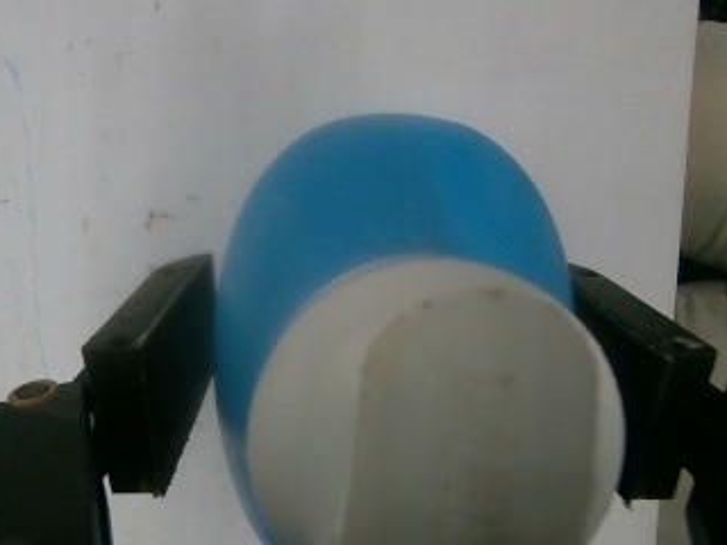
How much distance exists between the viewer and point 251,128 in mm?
218

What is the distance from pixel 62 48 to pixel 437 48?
167 mm

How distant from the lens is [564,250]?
0.235 meters

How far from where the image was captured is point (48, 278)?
8.64 inches

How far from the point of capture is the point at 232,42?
213mm

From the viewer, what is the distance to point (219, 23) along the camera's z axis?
21.2 cm

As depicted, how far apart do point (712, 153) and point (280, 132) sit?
1.039 ft

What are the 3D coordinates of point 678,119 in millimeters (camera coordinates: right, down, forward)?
(140, -69, 232)

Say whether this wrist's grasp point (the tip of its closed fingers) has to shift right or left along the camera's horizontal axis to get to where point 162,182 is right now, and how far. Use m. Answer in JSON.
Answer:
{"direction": "left", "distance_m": 0.092}

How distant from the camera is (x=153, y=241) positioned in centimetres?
22.1

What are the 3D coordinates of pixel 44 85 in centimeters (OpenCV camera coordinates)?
(-14.4, -8.5, 21.0)

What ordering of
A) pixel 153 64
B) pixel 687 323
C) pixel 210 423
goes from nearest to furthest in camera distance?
pixel 153 64, pixel 210 423, pixel 687 323

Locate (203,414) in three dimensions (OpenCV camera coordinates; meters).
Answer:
(-0.077, 0.068, 0.231)

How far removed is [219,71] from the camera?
21.4 centimetres

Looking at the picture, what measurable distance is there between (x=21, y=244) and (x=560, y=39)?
0.261m

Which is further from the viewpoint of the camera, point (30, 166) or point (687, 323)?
point (687, 323)

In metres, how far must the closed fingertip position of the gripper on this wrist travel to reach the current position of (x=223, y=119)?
0.143

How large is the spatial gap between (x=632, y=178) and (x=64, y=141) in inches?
10.19

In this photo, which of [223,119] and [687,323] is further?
[687,323]

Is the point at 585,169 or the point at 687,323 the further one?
the point at 687,323

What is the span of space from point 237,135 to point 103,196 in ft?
0.223

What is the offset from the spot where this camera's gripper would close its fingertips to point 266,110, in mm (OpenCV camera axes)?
(-44, -80, 104)

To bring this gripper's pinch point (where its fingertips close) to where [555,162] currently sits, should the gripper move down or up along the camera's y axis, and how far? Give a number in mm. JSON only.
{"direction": "up", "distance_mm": 57}

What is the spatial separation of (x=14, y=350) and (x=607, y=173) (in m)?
0.290

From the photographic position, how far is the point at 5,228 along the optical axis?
0.215 metres

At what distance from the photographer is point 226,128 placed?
217 mm

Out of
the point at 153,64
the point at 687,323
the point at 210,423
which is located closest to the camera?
the point at 153,64
